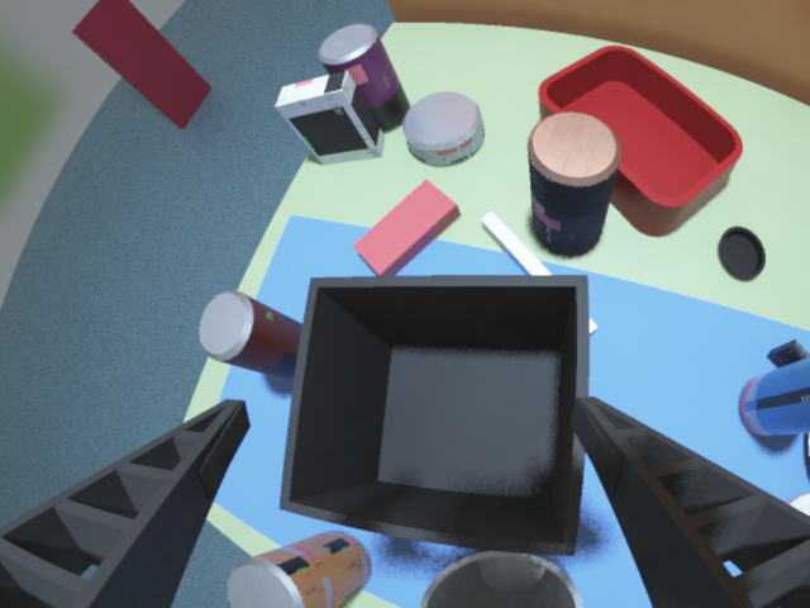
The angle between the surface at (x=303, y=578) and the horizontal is 90°.
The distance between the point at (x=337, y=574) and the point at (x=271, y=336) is 18.8 centimetres.
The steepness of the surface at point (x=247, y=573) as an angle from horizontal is 1°.
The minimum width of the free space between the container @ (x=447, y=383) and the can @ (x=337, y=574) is 5.2 centimetres.
